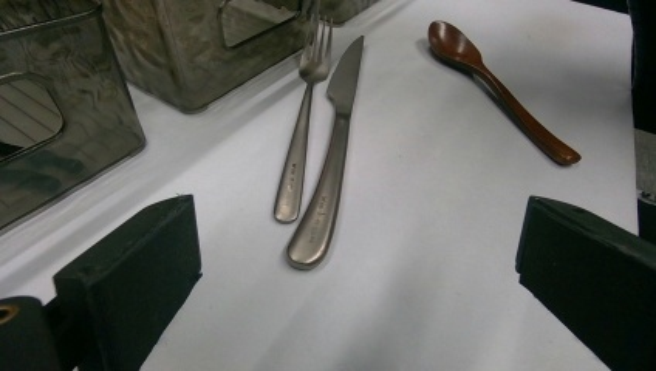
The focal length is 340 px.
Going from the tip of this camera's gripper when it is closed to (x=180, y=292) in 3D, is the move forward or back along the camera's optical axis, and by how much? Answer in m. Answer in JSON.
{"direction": "back", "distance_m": 0.035}

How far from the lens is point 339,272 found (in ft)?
0.511

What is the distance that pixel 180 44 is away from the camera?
0.188 m

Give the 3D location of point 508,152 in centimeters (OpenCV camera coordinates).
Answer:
(12.1, -2.3, 22.5)

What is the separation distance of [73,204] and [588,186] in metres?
0.294

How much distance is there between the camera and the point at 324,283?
15.1cm

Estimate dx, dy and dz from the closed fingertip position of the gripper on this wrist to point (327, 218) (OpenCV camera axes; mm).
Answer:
(-10, 9, 57)

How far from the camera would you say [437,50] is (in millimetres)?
295

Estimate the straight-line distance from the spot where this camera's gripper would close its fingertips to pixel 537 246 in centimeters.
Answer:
5.4

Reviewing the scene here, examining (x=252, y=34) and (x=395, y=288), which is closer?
(x=395, y=288)

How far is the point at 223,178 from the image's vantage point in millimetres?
187

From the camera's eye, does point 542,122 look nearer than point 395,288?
No

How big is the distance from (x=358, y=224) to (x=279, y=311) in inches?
2.32

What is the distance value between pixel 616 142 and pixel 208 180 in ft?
0.931

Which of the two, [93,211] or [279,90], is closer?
[93,211]

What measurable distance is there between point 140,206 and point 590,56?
420 mm

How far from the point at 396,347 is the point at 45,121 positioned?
0.232 m

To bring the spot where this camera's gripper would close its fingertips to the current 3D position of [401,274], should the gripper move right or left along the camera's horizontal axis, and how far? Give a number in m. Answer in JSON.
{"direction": "right", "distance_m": 0.025}

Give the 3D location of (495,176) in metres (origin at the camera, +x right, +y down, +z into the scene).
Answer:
(0.104, -0.005, 0.208)

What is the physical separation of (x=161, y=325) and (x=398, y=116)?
0.204m

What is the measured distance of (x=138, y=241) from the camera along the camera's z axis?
0.212 feet

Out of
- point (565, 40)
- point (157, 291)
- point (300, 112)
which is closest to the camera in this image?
point (157, 291)

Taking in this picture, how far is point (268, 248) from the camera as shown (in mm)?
161

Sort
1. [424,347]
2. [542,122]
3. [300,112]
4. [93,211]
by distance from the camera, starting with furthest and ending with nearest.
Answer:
[542,122] → [300,112] → [93,211] → [424,347]

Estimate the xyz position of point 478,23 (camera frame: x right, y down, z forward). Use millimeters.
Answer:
(163, -176, 361)

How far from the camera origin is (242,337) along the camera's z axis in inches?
5.23

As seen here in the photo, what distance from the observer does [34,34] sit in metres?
0.128
